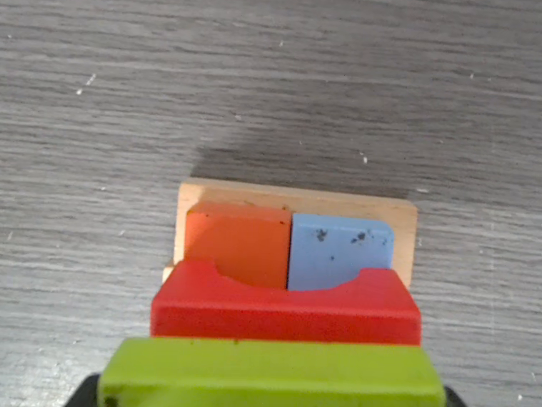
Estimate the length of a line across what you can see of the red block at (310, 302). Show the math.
Real size ≈ 6.0 cm
Edges: (155, 296), (417, 307)
Size in pixels = √((417 - 155)² + (307 - 296)²) = 262 px
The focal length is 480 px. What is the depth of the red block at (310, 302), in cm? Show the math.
Depth = focal length · real size / size in pixels = 480 · 6.0 / 262 = 11.0 cm
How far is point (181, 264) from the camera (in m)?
0.13
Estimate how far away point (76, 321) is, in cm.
16.8
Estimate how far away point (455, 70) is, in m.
0.16
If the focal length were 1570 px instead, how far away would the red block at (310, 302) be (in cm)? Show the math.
Depth = focal length · real size / size in pixels = 1570 · 6.0 / 262 = 36.0 cm
